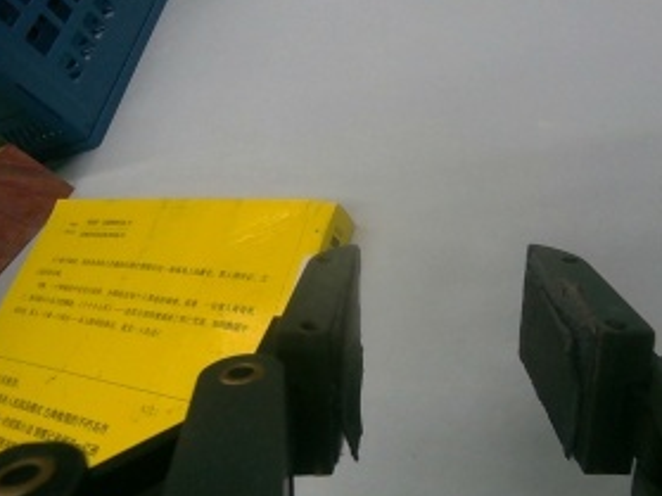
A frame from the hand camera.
* **pixel [226, 191] vs pixel [568, 338] nearer camera:** Pixel [568, 338]
* **depth to pixel [416, 162]:** 0.179 m
* **pixel [134, 278] distance from viewpoint:** 0.192 m
